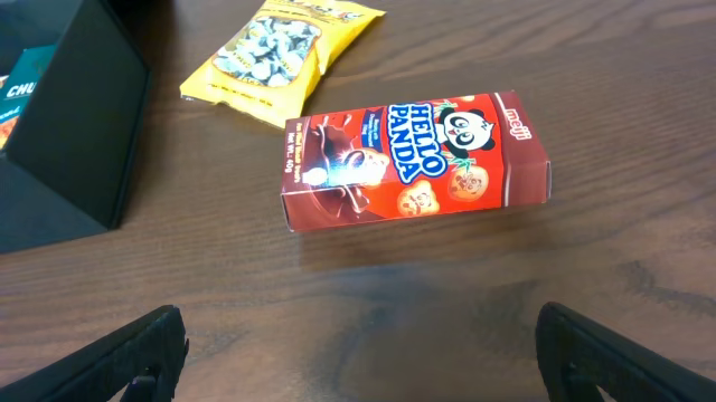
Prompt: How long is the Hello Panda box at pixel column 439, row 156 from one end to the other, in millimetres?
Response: Roughly 137 mm at its longest.

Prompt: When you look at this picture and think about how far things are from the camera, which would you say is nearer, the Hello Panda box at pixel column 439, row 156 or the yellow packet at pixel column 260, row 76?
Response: The Hello Panda box sits closer.

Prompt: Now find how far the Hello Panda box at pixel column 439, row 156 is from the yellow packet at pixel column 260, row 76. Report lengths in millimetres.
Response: I'd say 164 mm.

